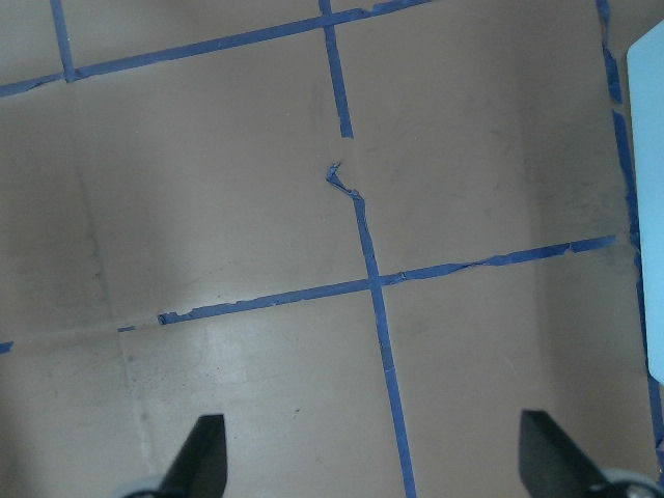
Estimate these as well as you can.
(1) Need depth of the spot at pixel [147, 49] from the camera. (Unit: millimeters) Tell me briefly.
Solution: Seen from the camera, the spot at pixel [147, 49] lies at a depth of 436 mm.
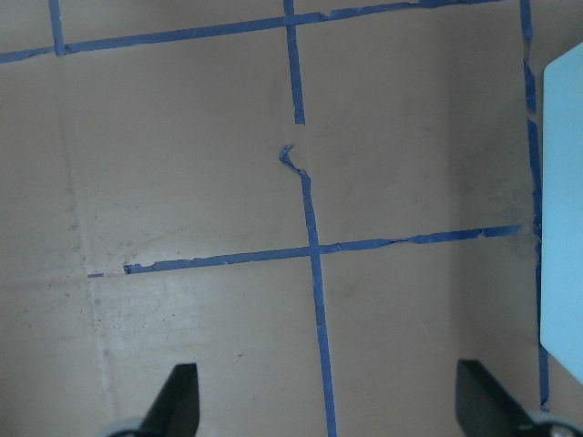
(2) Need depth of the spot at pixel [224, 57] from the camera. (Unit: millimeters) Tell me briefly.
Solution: Seen from the camera, the spot at pixel [224, 57] lies at a depth of 436 mm.
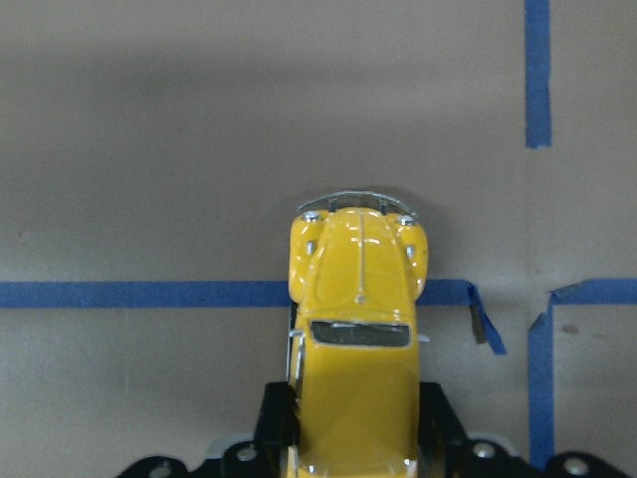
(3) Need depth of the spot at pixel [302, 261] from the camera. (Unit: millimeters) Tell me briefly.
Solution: Seen from the camera, the spot at pixel [302, 261] lies at a depth of 157 mm.
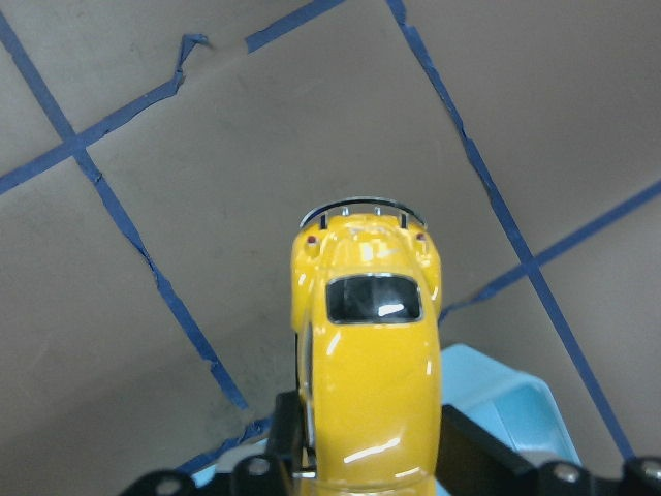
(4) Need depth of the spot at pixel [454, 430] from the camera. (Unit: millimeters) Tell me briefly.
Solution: Seen from the camera, the spot at pixel [454, 430] lies at a depth of 129 mm.
